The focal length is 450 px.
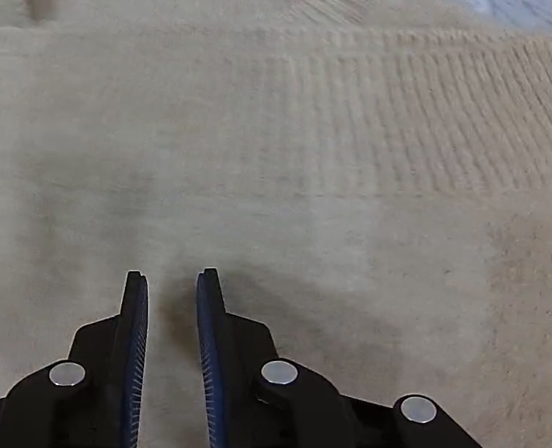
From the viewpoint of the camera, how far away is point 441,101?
0.14 meters

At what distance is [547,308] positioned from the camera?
0.12 metres

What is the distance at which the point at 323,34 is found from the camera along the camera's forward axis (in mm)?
159

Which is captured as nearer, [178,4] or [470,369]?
[470,369]

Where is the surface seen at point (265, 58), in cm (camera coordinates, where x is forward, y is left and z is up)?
(15.7, 0.3, 6.0)

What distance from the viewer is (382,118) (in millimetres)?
144

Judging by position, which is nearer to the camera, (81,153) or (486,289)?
(486,289)

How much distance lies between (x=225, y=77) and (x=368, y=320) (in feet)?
0.31

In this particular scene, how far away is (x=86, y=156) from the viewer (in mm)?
143

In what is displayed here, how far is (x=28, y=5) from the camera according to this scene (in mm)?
172

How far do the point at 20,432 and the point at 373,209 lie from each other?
10.7cm

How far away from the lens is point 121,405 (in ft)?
0.24

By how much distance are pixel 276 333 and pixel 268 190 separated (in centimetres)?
4.3

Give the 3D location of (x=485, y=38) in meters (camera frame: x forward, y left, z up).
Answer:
(0.152, -0.085, 0.067)

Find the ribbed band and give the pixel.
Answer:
[463,116]

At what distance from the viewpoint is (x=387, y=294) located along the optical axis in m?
0.12

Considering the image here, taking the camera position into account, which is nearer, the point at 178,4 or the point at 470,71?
the point at 470,71

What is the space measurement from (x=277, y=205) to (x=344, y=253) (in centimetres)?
2.5
